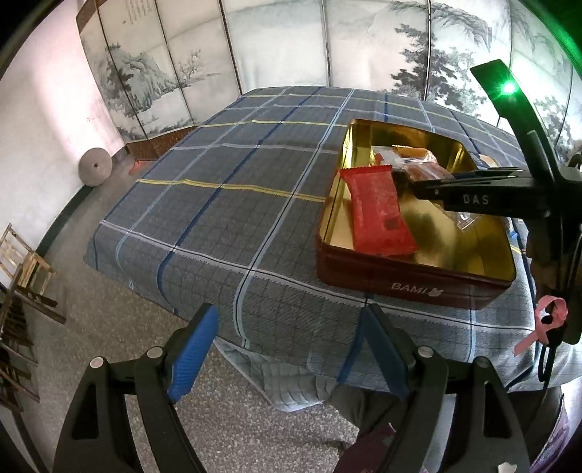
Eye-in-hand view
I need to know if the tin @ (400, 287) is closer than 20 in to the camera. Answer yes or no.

yes

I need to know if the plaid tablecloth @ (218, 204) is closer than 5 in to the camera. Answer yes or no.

no

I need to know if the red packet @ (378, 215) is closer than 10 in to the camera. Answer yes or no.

yes

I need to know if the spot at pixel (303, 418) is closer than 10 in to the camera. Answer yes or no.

no

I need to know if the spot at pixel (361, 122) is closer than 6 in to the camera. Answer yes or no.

no

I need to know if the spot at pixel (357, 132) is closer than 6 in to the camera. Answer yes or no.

no

